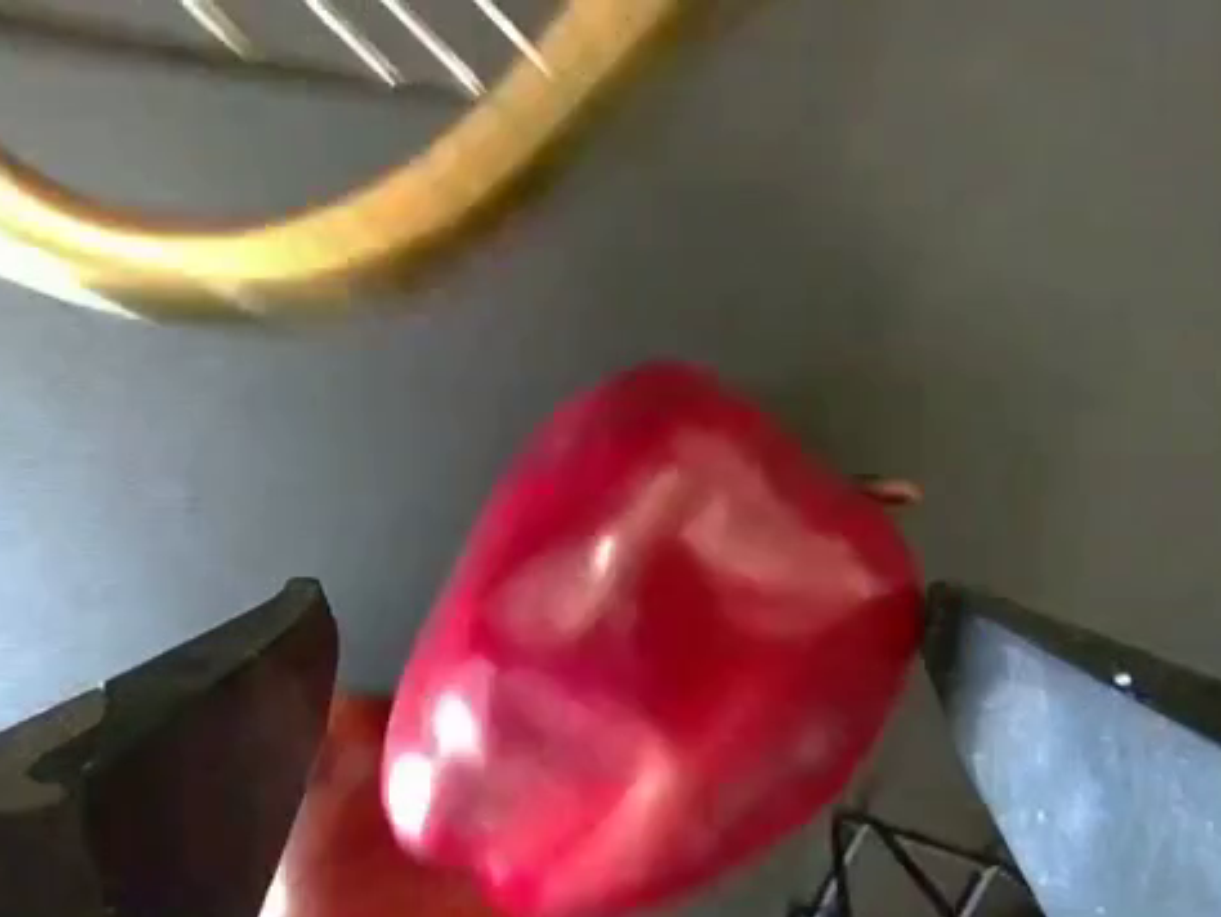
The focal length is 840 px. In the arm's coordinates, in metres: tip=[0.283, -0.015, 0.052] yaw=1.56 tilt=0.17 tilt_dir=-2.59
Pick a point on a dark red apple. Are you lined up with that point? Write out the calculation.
Dark red apple: pixel (658, 647)
Going straight down, the gripper lands at: (638, 617)
Offset right in the image: about 0.003 m
Offset up in the image: about -0.002 m
Image right, in the arm's axes = (cos(yaw), sin(yaw)) = (cos(1.56), sin(1.56)) = (0.011, 1.000)
Image up, in the arm's axes = (-sin(yaw), cos(yaw)) = (-1.000, 0.011)
Move = offset right * image right + offset up * image up = 0.003 * (0.011, 1.000) + (-0.002) * (-1.000, 0.011) = (0.002, 0.003) m
New position = tip + move = (0.283, -0.015) + (0.002, 0.003) = (0.285, -0.012) m
Distance to move = sqrt(0.002^2 + 0.003^2) = 0.004 m
Lined up (within 0.02 m)? 0.004 < 0.02, so yes
